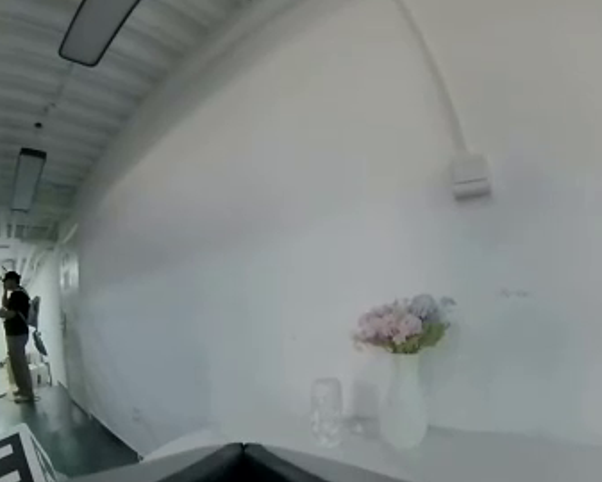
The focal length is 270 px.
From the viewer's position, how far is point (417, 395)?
491mm

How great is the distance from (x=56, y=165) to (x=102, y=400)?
2.296 m

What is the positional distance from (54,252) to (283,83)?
405.7cm

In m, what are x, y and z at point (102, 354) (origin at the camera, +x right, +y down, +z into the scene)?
(-1.560, 0.828, 1.630)

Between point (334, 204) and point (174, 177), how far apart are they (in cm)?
90.9

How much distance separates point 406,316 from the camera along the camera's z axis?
500 mm

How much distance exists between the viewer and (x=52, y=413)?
1.769 m

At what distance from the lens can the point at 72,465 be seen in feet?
3.424

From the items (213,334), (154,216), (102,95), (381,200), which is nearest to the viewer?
(381,200)

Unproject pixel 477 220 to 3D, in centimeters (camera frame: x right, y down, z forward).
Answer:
(41.1, -6.4, 60.9)

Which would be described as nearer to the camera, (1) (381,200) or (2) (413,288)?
(2) (413,288)

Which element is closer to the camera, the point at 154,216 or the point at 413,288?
the point at 413,288

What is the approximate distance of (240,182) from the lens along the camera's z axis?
1034 millimetres

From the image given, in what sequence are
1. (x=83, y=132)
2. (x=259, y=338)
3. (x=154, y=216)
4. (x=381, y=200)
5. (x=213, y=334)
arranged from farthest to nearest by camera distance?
(x=83, y=132)
(x=154, y=216)
(x=213, y=334)
(x=259, y=338)
(x=381, y=200)

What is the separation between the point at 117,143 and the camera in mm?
1893

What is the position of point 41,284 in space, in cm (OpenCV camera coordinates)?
(-445.7, 48.2, 338.3)

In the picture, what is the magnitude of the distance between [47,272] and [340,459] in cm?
504.2

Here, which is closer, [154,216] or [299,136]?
[299,136]

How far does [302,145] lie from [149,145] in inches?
45.27

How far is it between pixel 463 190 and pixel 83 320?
2.897 m

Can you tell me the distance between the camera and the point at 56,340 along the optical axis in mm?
2639

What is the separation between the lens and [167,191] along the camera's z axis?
4.346 ft

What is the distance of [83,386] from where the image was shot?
192.9 cm
